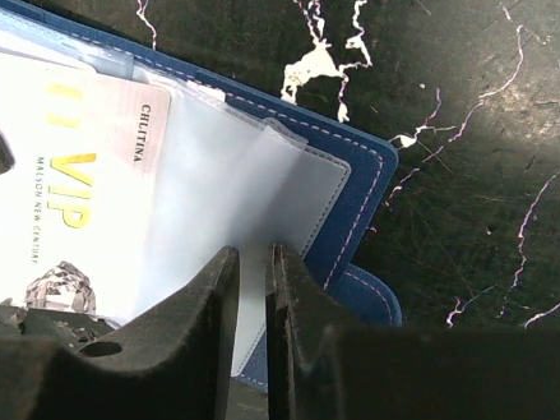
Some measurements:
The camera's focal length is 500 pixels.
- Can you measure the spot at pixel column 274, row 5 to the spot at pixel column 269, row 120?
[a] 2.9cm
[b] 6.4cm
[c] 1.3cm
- a
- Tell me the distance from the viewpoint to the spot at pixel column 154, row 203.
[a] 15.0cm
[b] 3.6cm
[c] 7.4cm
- a
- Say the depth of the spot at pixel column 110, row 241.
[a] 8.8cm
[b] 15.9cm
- b
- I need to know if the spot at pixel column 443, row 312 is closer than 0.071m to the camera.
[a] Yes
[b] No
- b
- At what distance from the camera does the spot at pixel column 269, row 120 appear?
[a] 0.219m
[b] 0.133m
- b
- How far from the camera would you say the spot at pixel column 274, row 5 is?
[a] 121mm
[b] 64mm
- a
